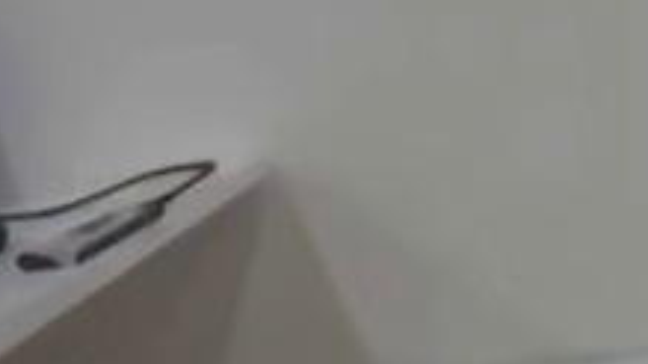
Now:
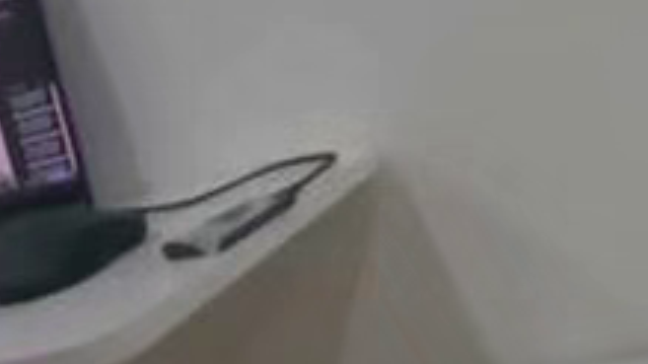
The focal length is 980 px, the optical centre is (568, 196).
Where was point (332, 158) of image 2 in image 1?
[210, 167]
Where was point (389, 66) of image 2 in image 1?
[273, 75]
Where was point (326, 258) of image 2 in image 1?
[206, 269]
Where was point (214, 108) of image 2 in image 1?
[90, 112]
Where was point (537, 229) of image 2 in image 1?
[422, 243]
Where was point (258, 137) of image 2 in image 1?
[136, 143]
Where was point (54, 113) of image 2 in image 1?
out of view
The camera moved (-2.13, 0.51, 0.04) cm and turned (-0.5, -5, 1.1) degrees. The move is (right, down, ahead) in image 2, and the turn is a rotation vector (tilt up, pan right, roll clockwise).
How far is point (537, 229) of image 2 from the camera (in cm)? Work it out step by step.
Same point in image 1: (422, 243)
Lens distortion: small
With the camera's turn undone = (422, 243) rotated by (0.5, 5, -1.1) degrees = (509, 236)
Disparity in x = 509 - 537 = -28 px
Pixels from centre = 509 - 568 = -59 px
Depth = (focal length · move right - pixels from centre · move ahead) / disparity = (980 · (-2.13) - (-59) · 0.04) / (-28) = (-2087.4 - (-2.36)) / (-28) = -2085.04 / (-28) = 74.5 cm
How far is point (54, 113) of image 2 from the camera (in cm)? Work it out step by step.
Same point in image 1: out of view, so can't triangulate
Depth ≈ 76.5 cm
